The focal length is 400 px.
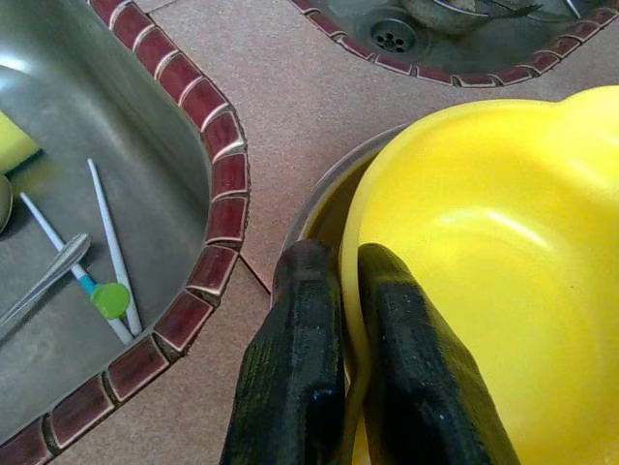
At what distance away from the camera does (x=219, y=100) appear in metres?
0.17

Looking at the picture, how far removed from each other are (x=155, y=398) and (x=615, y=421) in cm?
15.2

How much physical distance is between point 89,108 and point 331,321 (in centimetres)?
33.7

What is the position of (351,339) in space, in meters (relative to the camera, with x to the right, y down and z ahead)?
(0.008, 0.021, 0.077)

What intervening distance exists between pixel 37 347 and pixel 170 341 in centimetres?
20.4

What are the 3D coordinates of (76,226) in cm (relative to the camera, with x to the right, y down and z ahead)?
(-18.5, -0.6, 30.6)

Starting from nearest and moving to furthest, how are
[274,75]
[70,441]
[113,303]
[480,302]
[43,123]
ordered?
1. [70,441]
2. [480,302]
3. [274,75]
4. [113,303]
5. [43,123]

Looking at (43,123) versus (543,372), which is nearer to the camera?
(543,372)

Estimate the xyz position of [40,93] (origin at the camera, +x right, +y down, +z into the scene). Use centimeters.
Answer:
(-23.0, -11.9, 32.9)

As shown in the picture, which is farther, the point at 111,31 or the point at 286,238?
the point at 111,31

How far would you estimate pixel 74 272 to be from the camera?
0.29 m

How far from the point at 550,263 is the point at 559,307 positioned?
17mm

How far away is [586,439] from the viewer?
128mm

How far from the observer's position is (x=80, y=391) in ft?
0.42

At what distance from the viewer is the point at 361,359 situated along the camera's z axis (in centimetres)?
7.6

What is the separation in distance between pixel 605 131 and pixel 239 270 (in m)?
0.13

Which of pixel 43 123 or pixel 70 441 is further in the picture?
pixel 43 123

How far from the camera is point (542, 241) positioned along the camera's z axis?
0.15m

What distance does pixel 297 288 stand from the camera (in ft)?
0.24

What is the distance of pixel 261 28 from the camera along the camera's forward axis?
188 mm

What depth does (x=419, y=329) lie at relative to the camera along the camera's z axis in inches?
2.55

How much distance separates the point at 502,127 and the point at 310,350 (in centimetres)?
10.3

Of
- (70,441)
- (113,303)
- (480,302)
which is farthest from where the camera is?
(113,303)
